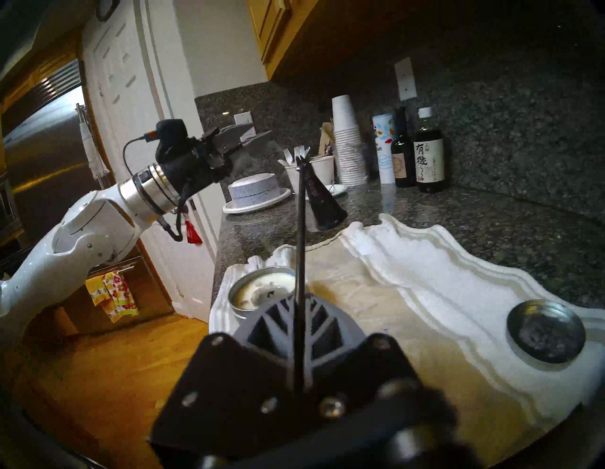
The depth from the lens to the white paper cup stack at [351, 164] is 77.0cm.
